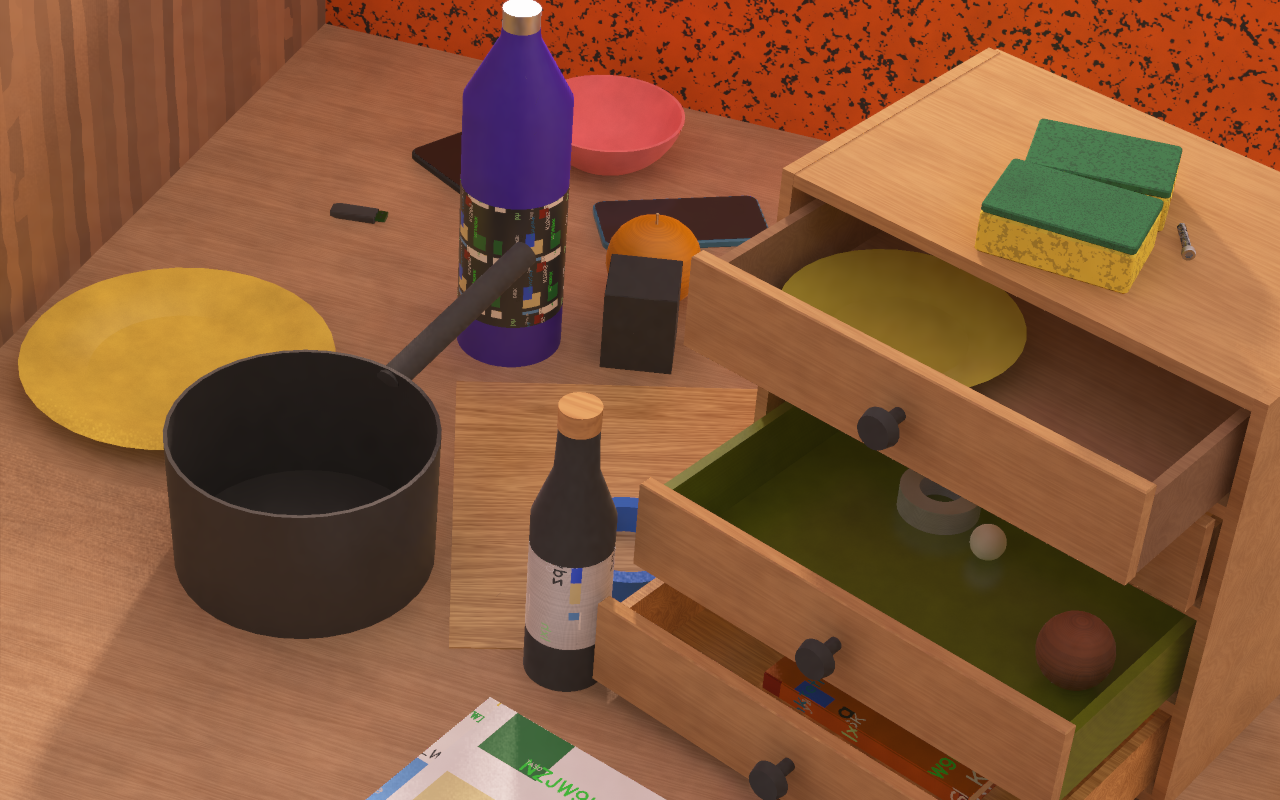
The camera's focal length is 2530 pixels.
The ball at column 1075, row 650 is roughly 5 centimetres across.
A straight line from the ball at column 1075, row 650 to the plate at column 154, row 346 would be 84 centimetres long.
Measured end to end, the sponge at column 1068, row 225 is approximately 11 centimetres.
